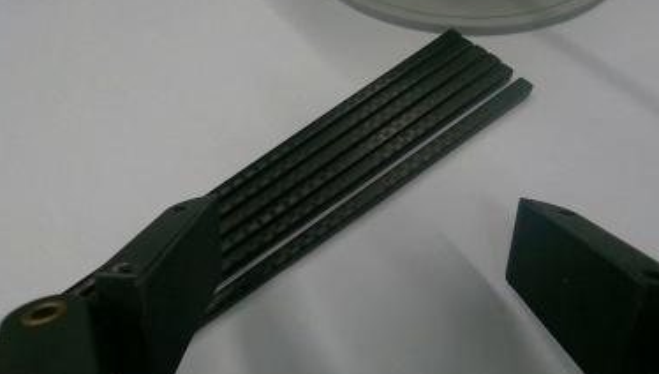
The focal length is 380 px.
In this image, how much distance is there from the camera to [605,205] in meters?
0.120

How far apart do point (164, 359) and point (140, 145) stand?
0.321 feet

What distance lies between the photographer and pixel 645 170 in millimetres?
125

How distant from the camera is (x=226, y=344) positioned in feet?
0.349

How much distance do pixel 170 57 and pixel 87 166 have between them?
0.194ft

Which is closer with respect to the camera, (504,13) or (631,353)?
(631,353)

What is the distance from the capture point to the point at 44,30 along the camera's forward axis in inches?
7.10

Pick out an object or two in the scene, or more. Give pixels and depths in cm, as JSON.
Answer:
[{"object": "black rods", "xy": [369, 143], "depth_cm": 13.1}]

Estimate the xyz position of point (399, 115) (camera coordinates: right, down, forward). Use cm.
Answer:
(2.5, -2.6, 13.8)

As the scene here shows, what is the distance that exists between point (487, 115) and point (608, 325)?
8.5cm

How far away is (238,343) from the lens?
0.106 m

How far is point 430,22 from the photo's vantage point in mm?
160

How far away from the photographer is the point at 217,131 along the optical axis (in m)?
0.144

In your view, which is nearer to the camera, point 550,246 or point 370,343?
point 550,246

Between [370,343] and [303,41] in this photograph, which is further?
[303,41]

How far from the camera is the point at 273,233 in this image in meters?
0.118

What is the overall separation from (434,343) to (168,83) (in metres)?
0.139

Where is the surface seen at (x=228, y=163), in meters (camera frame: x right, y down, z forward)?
(-0.036, -0.008, 0.136)
